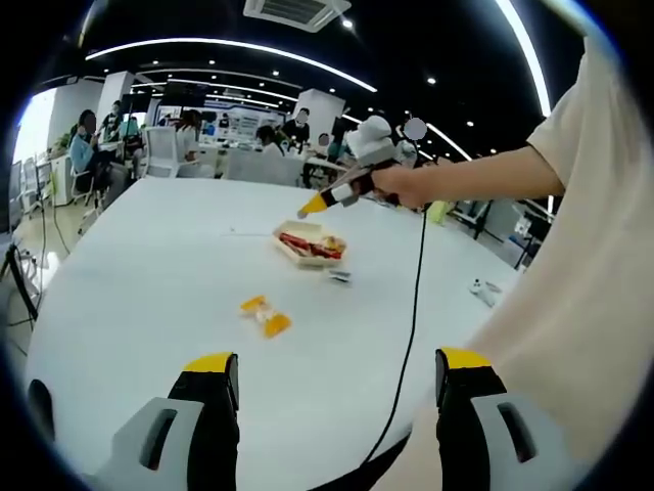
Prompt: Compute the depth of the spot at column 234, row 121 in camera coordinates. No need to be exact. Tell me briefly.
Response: Depth: 482cm.

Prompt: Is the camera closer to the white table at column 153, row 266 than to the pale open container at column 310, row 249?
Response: yes

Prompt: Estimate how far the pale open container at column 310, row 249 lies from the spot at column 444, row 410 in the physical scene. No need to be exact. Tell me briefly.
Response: Close to 52cm.

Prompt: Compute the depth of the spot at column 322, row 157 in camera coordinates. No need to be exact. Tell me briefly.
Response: Depth: 378cm.

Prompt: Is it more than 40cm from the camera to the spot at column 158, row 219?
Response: yes

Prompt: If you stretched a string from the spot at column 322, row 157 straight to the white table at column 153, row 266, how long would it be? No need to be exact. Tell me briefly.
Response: They're about 390cm apart.

